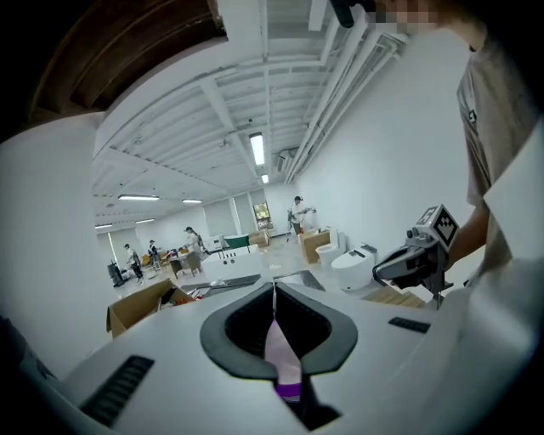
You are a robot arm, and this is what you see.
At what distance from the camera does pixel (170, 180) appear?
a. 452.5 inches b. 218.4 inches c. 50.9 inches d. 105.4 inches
d. 105.4 inches
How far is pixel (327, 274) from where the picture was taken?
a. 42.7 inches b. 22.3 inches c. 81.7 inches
c. 81.7 inches
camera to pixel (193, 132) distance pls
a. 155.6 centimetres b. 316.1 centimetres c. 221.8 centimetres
a. 155.6 centimetres
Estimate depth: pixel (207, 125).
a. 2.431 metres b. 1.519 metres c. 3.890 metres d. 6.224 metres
b. 1.519 metres
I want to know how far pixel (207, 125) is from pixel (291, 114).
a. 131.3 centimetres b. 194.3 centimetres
a. 131.3 centimetres
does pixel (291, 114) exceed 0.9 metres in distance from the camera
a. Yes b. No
a. Yes
